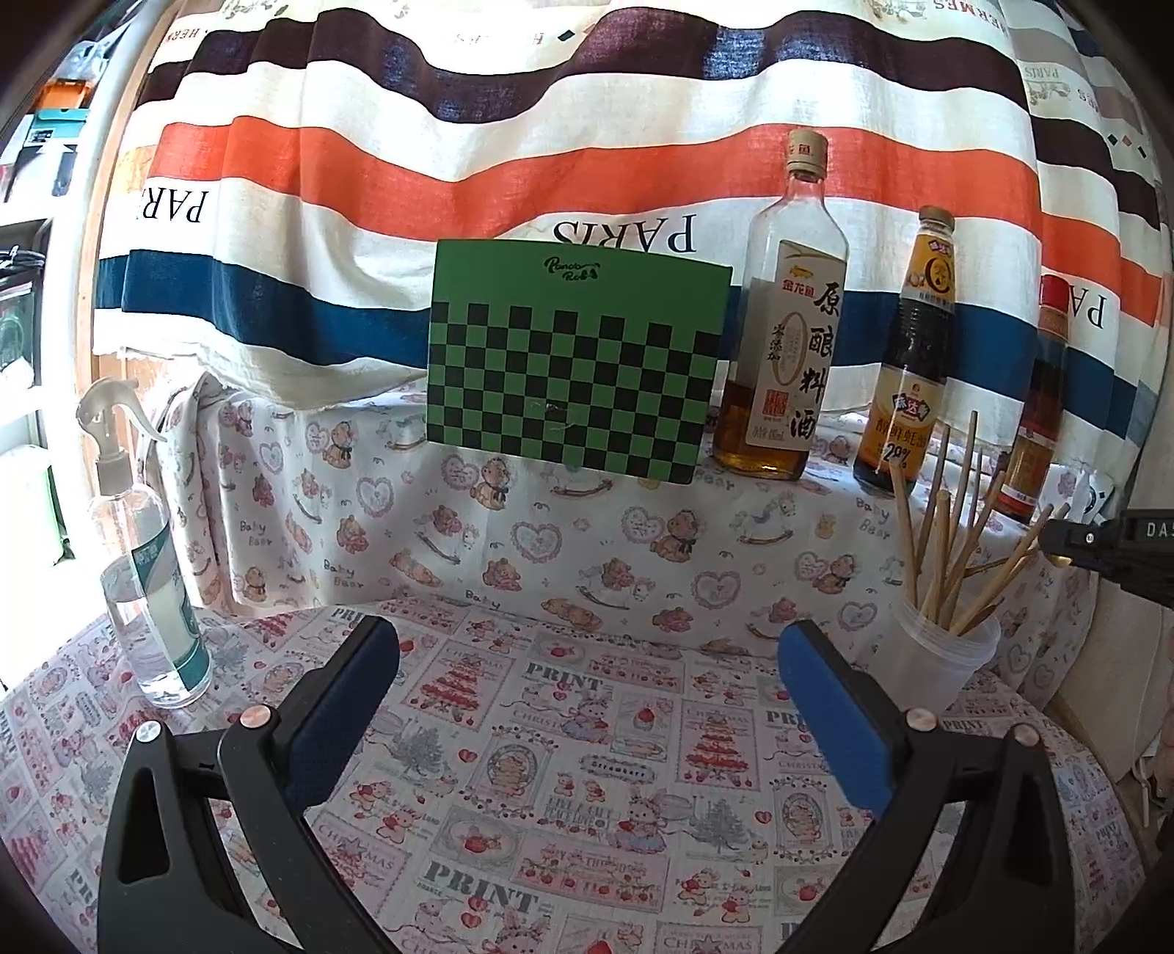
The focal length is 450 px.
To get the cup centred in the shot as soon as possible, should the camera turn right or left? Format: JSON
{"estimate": "right"}
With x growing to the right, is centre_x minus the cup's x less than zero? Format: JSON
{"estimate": "yes"}
